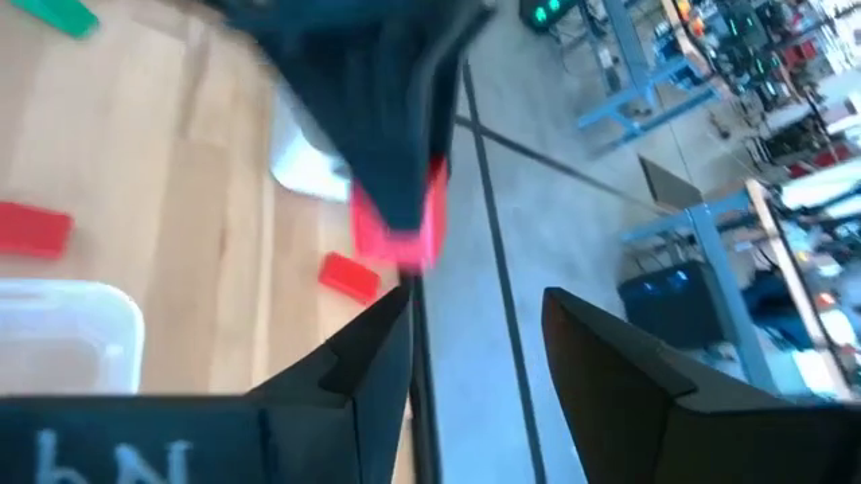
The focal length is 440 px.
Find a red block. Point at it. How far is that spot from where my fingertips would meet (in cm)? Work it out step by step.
Where the fingertips would meet: at (471, 313), depth ≈ 10.9 cm
Red block: at (34, 227), depth ≈ 29.0 cm
Ahead = object depth - fingertip depth = 29.0 - 10.9 = 18.1 cm
Right of the fingertips ≈ -27.6 cm
Down from the fingertips ≈ -2.6 cm
Distance = √(ahead² + right² + down²) = √(18.1² + (-27.6)² + (-2.6)²) = 33.1 cm
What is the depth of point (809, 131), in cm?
375.2
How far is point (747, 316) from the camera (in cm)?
223.7
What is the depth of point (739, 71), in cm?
261.6
